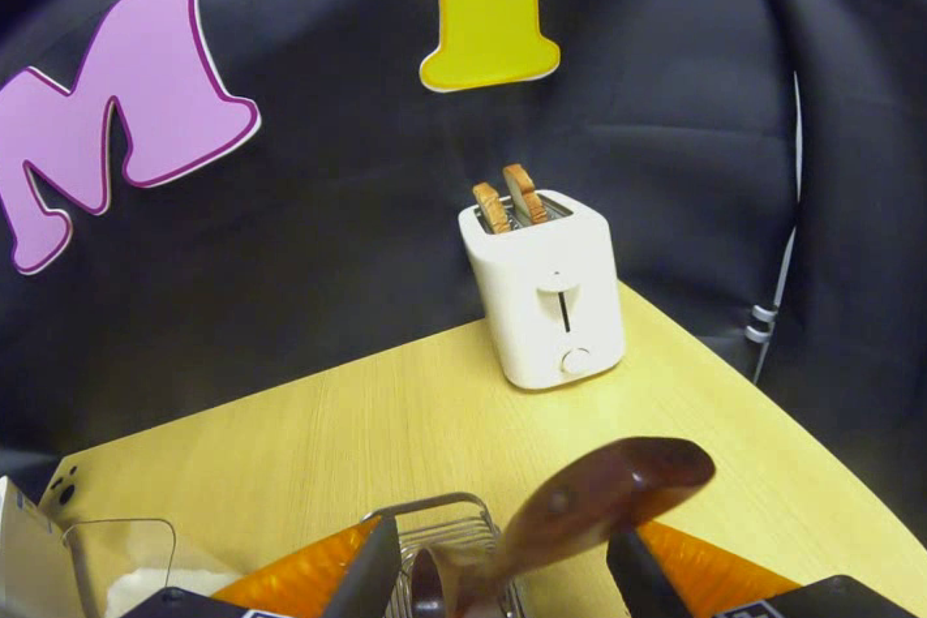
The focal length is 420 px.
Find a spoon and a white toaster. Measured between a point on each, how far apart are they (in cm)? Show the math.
Spoon: pixel (586, 519), depth ~ 9.9 cm
White toaster: pixel (545, 271), depth ~ 31.3 cm
Offset in the image plane ~ 11.7 cm
Depth offset = 31.3 - 9.9 = 21.4 cm
Distance = sqrt(offset in the image plane**2 + depth offset**2) = sqrt(11.7**2 + 21.4**2) = 24.4 cm
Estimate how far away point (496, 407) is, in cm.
39.9
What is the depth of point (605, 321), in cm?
34.7
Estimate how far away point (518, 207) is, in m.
0.400
